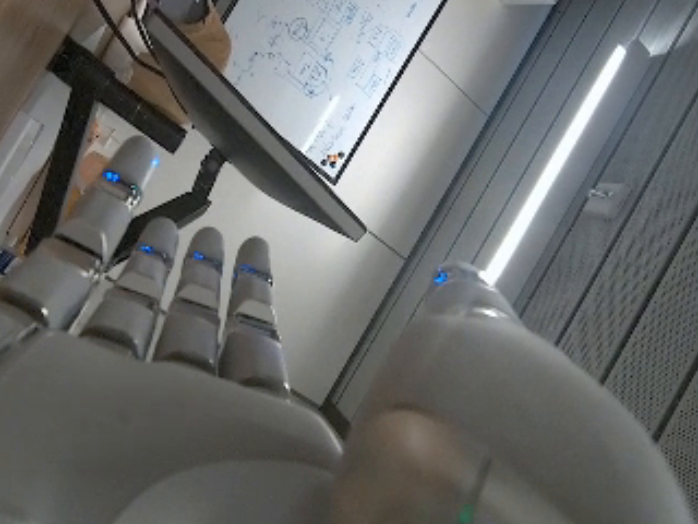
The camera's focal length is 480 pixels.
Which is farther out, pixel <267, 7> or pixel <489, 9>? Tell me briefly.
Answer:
It would be pixel <489, 9>.
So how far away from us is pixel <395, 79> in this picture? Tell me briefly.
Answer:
About 2.24 m.
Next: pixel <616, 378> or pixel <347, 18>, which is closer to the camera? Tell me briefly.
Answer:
Pixel <616, 378>, it seems.
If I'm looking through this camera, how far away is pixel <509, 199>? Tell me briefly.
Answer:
That's 2.33 m.
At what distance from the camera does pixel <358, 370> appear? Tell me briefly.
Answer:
Its depth is about 2.51 m.
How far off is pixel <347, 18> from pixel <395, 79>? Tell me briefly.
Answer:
approx 0.33 m
